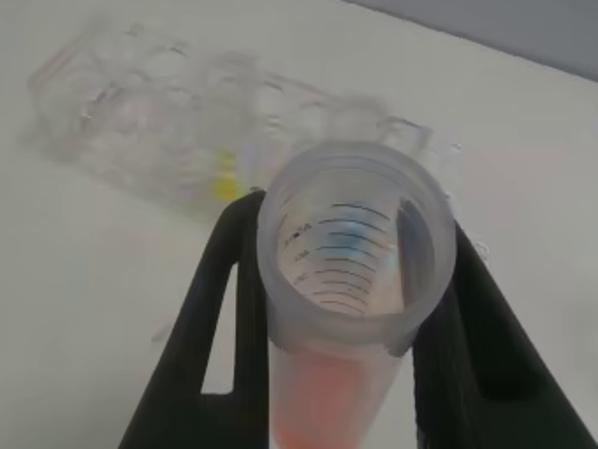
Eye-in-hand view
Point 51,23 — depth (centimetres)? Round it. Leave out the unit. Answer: 49
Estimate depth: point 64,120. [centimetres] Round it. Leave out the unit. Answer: 43
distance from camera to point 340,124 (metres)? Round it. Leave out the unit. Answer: 0.43
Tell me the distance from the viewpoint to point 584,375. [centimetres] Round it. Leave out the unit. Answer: 33
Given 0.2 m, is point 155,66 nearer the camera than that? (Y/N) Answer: N
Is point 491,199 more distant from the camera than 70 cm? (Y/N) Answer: N
